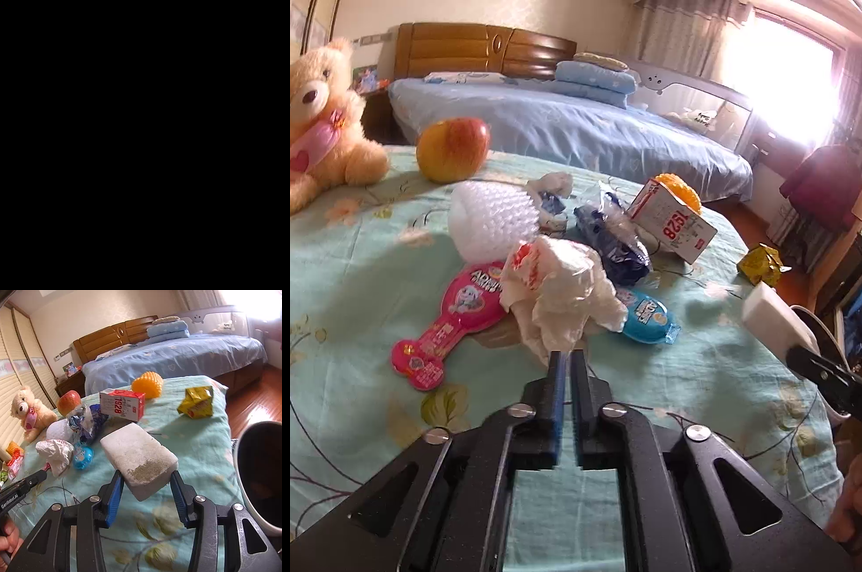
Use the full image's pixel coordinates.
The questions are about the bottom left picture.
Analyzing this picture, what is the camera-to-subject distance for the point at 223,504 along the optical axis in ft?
0.320

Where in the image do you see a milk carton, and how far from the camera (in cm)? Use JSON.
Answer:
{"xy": [121, 403], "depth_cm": 23.7}

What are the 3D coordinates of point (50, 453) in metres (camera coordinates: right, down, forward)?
(-0.159, 0.038, 0.195)

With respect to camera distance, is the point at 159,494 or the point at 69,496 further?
the point at 69,496

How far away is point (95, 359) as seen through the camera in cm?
188.8

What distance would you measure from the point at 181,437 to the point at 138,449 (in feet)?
0.287

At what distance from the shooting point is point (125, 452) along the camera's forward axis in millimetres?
123

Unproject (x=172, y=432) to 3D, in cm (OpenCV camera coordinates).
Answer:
(4.7, 0.2, 19.6)

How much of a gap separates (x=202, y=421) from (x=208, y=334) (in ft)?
6.226

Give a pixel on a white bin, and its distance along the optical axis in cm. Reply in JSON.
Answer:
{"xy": [249, 502], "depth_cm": 9.4}

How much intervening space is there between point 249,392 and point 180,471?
131.9 centimetres

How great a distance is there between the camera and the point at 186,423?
201mm

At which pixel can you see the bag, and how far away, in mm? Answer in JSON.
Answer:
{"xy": [56, 453], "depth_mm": 198}

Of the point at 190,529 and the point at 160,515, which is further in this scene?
the point at 160,515

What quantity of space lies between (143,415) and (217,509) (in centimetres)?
22.0

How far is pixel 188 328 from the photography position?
5.304 feet

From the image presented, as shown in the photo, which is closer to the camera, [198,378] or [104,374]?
[198,378]

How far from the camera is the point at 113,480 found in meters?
0.097

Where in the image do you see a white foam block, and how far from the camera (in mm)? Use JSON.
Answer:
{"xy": [141, 457], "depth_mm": 115}

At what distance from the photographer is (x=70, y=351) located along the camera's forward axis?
1855 millimetres

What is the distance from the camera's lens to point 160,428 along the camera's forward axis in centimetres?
20.7
